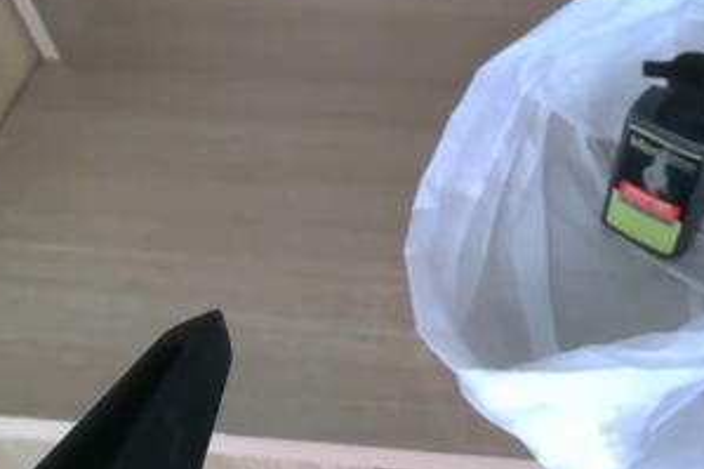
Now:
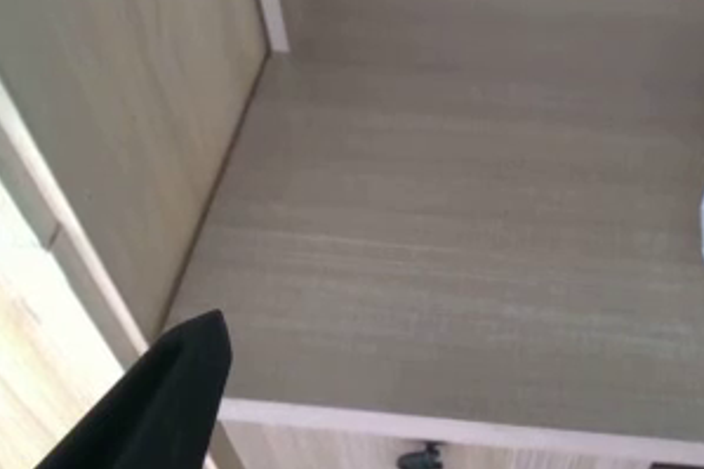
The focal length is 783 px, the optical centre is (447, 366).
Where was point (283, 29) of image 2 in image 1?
[48, 35]
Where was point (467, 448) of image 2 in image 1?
hidden
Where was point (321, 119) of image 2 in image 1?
[77, 127]
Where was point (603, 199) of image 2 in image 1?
[343, 201]
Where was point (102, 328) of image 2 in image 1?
out of view
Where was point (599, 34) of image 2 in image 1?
[379, 35]
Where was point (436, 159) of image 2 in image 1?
[184, 164]
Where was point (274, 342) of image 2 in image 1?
out of view
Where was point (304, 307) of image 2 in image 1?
[17, 316]
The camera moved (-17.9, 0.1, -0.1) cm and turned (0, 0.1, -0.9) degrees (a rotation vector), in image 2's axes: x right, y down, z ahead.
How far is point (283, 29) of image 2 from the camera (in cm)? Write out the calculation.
Same point in image 1: (48, 35)
Lens distortion: small
With the camera's turn undone = (48, 35) rotated by (0, -0.1, 0.9) degrees = (52, 28)
Shift in x = 52 - 283 = -231 px
Pixels from centre = 52 - 447 = -395 px
Depth = (focal length * move right - pixels from centre * move ahead) / shift = (783 * (-17.9) - (-395) * (-0.1)) / (-231) = (-14015.7 - 39.5) / (-231) = -14055.2 / (-231) = 60.8 cm
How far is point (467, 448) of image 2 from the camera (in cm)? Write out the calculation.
Same point in image 1: hidden, so can't triangulate
Depth ≈ 49.8 cm
